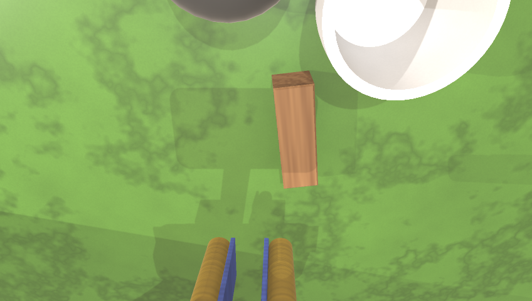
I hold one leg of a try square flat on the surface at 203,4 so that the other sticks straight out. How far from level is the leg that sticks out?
Approximately 42°

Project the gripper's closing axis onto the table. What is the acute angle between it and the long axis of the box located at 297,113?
Approximately 84°

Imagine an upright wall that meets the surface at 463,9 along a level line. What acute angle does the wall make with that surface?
Approximately 5°

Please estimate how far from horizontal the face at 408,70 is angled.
Approximately 86°

